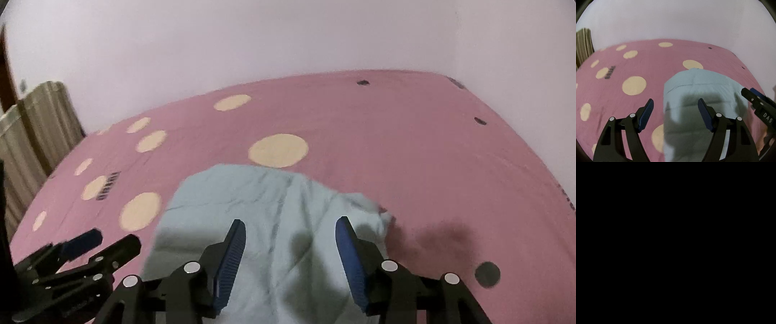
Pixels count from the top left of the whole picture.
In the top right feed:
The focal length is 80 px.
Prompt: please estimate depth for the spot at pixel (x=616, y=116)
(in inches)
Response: 6.4 inches

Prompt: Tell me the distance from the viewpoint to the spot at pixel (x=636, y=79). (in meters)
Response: 0.281 meters

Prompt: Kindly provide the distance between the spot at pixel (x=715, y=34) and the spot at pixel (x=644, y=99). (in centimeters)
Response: 80.3 centimeters

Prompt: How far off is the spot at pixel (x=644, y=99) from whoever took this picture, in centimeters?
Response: 22.9 centimeters

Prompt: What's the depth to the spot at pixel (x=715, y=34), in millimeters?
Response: 592 millimeters

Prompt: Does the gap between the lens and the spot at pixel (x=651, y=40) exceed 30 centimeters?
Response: yes

